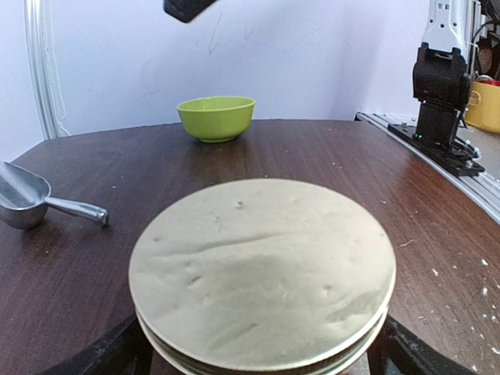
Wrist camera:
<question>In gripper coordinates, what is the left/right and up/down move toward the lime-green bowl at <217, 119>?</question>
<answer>5.4cm left and 4.2cm up</answer>
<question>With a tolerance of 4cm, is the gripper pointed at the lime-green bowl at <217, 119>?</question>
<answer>No</answer>
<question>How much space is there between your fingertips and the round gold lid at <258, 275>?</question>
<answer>Around 4.1cm</answer>
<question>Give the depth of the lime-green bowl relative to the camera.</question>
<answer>Around 32.6cm</answer>
